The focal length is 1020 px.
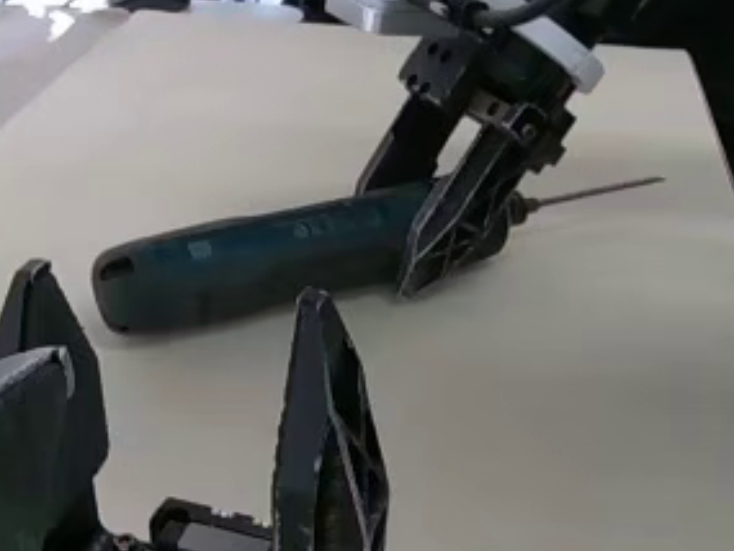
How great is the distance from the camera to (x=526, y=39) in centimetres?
37.8

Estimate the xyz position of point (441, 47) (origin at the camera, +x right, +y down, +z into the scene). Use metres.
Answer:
(0.028, -0.085, 0.388)

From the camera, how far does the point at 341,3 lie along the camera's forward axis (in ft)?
1.285

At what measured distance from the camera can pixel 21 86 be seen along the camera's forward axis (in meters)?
0.619

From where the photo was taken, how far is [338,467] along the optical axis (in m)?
0.160

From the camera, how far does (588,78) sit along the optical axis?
1.269ft

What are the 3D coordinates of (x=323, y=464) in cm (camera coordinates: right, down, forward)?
(-0.7, 3.0, 15.9)

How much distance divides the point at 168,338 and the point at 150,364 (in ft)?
0.058

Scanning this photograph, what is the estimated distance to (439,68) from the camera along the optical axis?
389mm

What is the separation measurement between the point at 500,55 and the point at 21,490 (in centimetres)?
32.0

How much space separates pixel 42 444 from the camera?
0.091 meters

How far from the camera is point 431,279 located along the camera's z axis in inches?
16.48

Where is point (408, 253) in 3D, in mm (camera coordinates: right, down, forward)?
(16, -8, 406)

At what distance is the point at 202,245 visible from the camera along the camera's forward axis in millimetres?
383
